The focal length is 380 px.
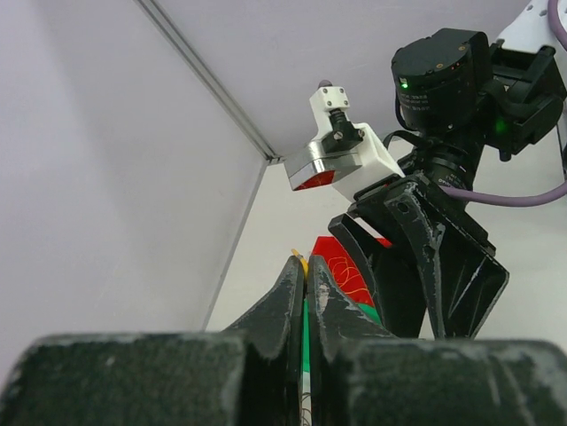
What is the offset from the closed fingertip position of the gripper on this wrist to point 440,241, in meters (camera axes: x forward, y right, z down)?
(0.092, 0.093, 0.000)

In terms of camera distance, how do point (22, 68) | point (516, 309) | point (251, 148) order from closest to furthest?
point (516, 309)
point (22, 68)
point (251, 148)

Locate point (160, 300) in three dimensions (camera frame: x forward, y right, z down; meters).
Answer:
(0.817, -0.254, 0.182)

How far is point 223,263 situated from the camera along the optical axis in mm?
975

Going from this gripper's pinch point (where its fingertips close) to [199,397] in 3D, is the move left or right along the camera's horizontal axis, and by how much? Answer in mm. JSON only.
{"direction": "left", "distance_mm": 16}

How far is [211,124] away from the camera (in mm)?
990

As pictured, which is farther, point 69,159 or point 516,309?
point 69,159

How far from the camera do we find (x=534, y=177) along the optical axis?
2.109ft

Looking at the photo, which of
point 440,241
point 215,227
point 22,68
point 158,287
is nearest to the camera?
point 440,241

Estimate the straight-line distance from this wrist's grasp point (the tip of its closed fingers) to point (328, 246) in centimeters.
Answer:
58.4

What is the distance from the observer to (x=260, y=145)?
112.8cm

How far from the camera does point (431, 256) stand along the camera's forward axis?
233 millimetres

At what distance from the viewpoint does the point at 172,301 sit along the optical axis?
84.1 cm

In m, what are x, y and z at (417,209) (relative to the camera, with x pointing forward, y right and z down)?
(0.230, 0.083, -0.002)

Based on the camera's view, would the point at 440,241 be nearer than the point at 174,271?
Yes

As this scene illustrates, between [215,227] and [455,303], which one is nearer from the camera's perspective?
[455,303]

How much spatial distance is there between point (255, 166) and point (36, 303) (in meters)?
0.644

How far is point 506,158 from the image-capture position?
0.323m

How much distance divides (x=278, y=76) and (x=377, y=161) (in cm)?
74.2

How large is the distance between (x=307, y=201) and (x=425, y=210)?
0.689 m

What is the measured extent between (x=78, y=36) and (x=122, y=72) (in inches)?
3.72

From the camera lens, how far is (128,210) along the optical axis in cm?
77.9

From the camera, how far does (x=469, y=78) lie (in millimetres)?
257

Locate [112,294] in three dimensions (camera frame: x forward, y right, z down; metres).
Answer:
(0.734, -0.317, 0.151)

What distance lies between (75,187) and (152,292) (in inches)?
9.89

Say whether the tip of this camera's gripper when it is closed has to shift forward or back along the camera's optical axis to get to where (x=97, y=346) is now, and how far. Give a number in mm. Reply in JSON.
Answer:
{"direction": "back", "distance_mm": 114}

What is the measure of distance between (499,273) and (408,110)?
0.134 metres
